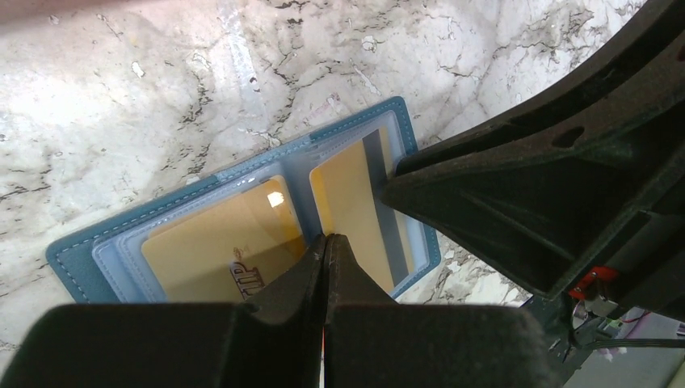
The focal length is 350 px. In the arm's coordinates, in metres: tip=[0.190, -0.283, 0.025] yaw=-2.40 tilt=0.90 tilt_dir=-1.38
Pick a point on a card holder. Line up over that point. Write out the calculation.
Card holder: at (103, 268)
Going straight down, the gripper lands at: (310, 234)
Error right in the image ≈ -0.079 m
Error up in the image ≈ 0.001 m
Image right, in the arm's axes = (cos(yaw), sin(yaw)) = (cos(-2.40), sin(-2.40)) = (-0.737, -0.675)
Image up, in the arm's axes = (-sin(yaw), cos(yaw)) = (0.675, -0.737)
Move = error right · image right + error up · image up = -0.079 · (-0.737, -0.675) + 0.001 · (0.675, -0.737) = (0.059, 0.053) m
Goal = tip + move = (0.190, -0.283) + (0.059, 0.053) = (0.249, -0.230) m
Length of the move = √(0.059² + 0.053²) = 0.079 m
Lined up before moving (within 0.02 m)? 0.079 ≥ 0.02, so no
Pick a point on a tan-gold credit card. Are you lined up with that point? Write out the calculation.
Tan-gold credit card: at (220, 252)
Going straight down, the gripper lands at: (310, 234)
Error right in the image ≈ -0.044 m
Error up in the image ≈ 0.002 m
Image right, in the arm's axes = (cos(yaw), sin(yaw)) = (cos(-2.40), sin(-2.40)) = (-0.737, -0.675)
Image up, in the arm's axes = (-sin(yaw), cos(yaw)) = (0.675, -0.737)
Move = error right · image right + error up · image up = -0.044 · (-0.737, -0.675) + 0.002 · (0.675, -0.737) = (0.034, 0.028) m
Goal = tip + move = (0.190, -0.283) + (0.034, 0.028) = (0.224, -0.255) m
Length of the move = √(0.034² + 0.028²) = 0.044 m
Lined up (within 0.02 m)? 0.044 ≥ 0.02, so no
